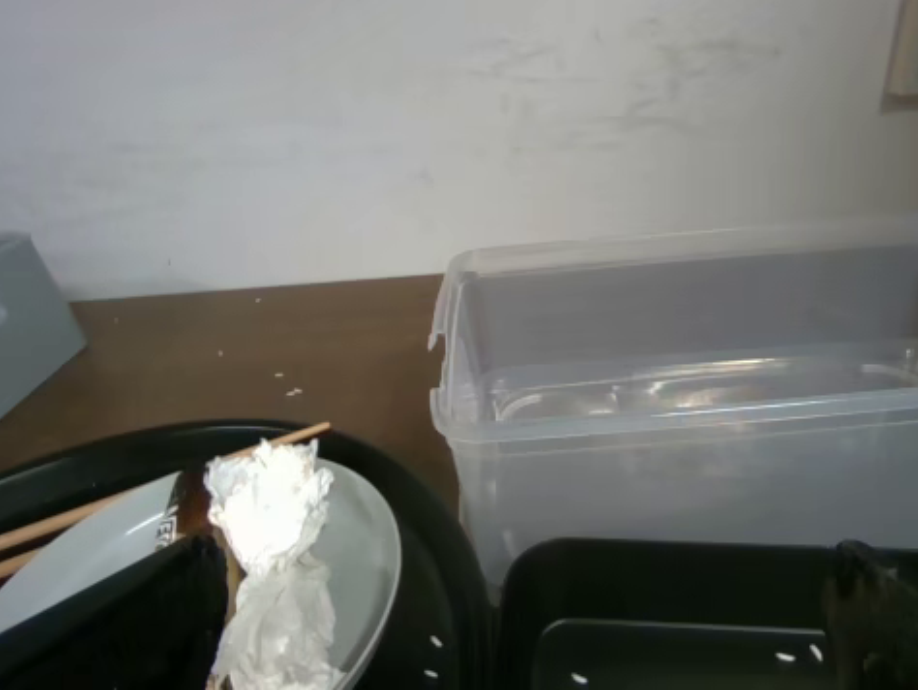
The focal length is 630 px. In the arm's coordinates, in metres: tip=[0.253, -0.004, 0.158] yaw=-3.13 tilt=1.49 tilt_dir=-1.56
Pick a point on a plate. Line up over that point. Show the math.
Plate: at (365, 555)
Where the gripper would land: below the picture
Gap right in the picture ≈ -0.090 m
Gap up in the picture ≈ 0.152 m
Picture right, in the arm's axes = (cos(yaw), sin(yaw)) = (cos(-3.13), sin(-3.13)) = (-1.000, -0.012)
Picture up, in the arm's axes = (-sin(yaw), cos(yaw)) = (0.012, -1.000)
Move = gap right × picture right + gap up × picture up = -0.090 × (-1.000, -0.012) + 0.152 × (0.012, -1.000) = (0.092, -0.151) m
Target = tip + move = (0.253, -0.004) + (0.092, -0.151) = (0.345, -0.155) m
Distance to move = √(0.092² + (-0.151)²) = 0.177 m
Lined up before the move (within 0.02 m)? 0.177 ≥ 0.02, so no
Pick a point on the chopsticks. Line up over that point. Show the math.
Chopsticks: at (12, 537)
Where the gripper would land: below the picture
Gap right in the picture ≈ -0.283 m
Gap up in the picture ≈ 0.169 m
Picture right, in the arm's axes = (cos(yaw), sin(yaw)) = (cos(-3.13), sin(-3.13)) = (-1.000, -0.012)
Picture up, in the arm's axes = (-sin(yaw), cos(yaw)) = (0.012, -1.000)
Move = gap right × picture right + gap up × picture up = -0.283 × (-1.000, -0.012) + 0.169 × (0.012, -1.000) = (0.285, -0.166) m
Target = tip + move = (0.253, -0.004) + (0.285, -0.166) = (0.538, -0.170) m
Distance to move = √(0.285² + (-0.166)²) = 0.330 m
Lined up before the move (within 0.02 m)? 0.330 ≥ 0.02, so no
